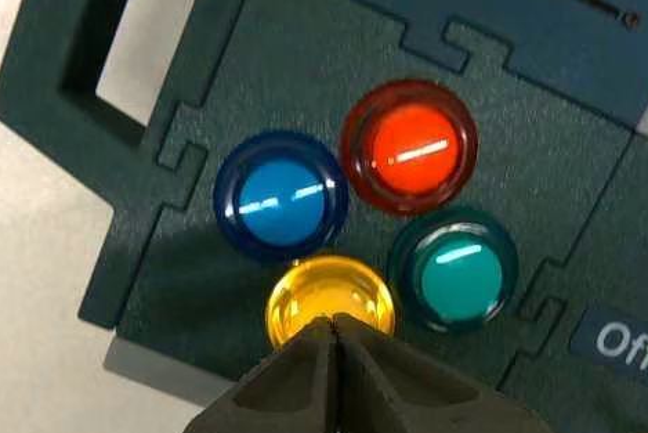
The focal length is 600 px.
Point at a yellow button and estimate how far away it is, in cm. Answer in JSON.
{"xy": [330, 292], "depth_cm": 14.9}
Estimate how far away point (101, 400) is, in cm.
25.4
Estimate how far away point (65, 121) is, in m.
0.143
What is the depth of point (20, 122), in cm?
14.3
